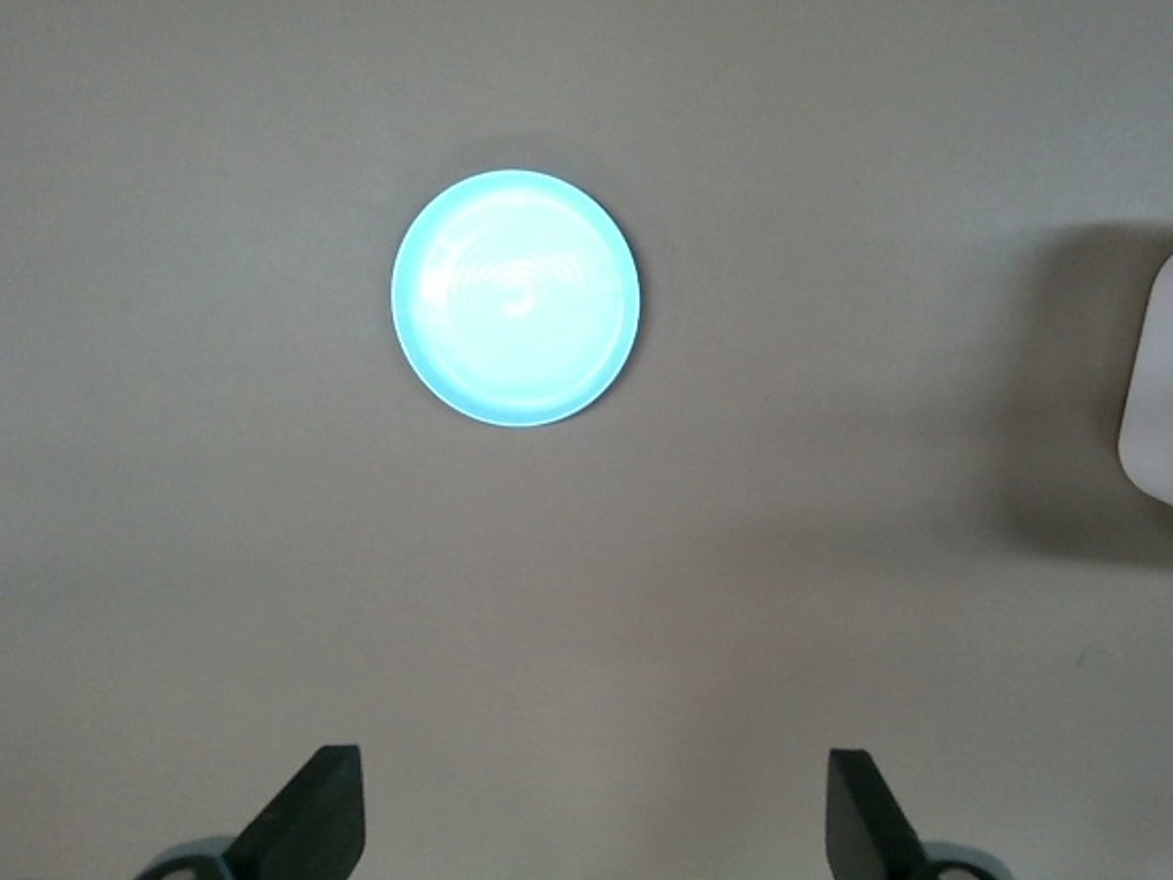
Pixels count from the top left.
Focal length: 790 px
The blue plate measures 18.4 cm across.
